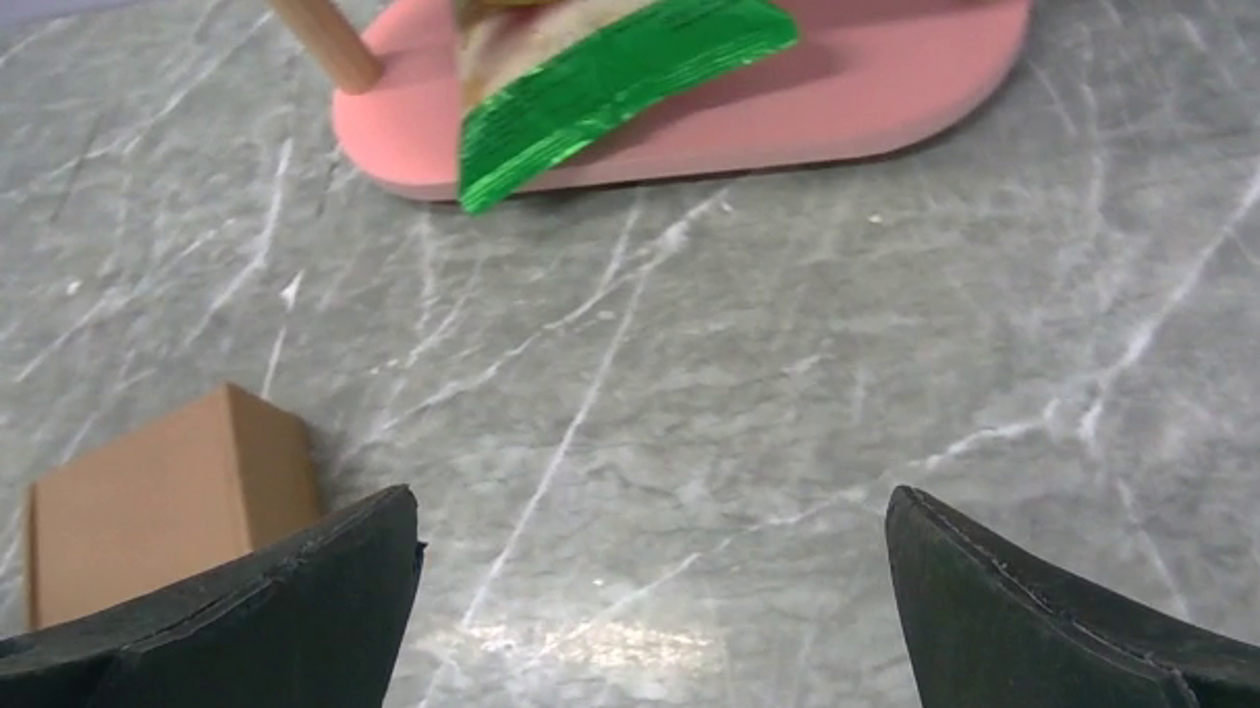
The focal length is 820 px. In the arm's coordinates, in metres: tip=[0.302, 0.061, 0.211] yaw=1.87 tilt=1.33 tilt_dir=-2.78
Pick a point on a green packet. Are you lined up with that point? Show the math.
Green packet: pixel (592, 15)
Going straight down, the gripper lands at: (805, 664)
Gap right in the image ≈ -0.064 m
Gap up in the image ≈ 0.270 m
Image right, in the arm's axes = (cos(yaw), sin(yaw)) = (cos(1.87), sin(1.87)) = (-0.295, 0.956)
Image up, in the arm's axes = (-sin(yaw), cos(yaw)) = (-0.956, -0.295)
Move = gap right × image right + gap up × image up = -0.064 × (-0.295, 0.956) + 0.270 × (-0.956, -0.295) = (-0.239, -0.141) m
New position = tip + move = (0.302, 0.061) + (-0.239, -0.141) = (0.063, -0.080) m
Length of the move = √((-0.239)² + (-0.141)²) = 0.277 m
Lined up (within 0.02 m)? 0.277 ≥ 0.02, so no
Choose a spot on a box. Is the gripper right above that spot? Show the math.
Box: pixel (192, 493)
Going straight down, the gripper lands at: (805, 664)
Gap right in the image ≈ -0.257 m
Gap up in the image ≈ 0.072 m
Image right, in the arm's axes = (cos(yaw), sin(yaw)) = (cos(1.87), sin(1.87)) = (-0.295, 0.956)
Image up, in the arm's axes = (-sin(yaw), cos(yaw)) = (-0.956, -0.295)
Move = gap right × image right + gap up × image up = -0.257 × (-0.295, 0.956) + 0.072 × (-0.956, -0.295) = (0.007, -0.267) m
New position = tip + move = (0.302, 0.061) + (0.007, -0.267) = (0.309, -0.206) m
Length of the move = √(0.007² + (-0.267)²) = 0.267 m
Lined up (within 0.02 m)? 0.267 ≥ 0.02, so no
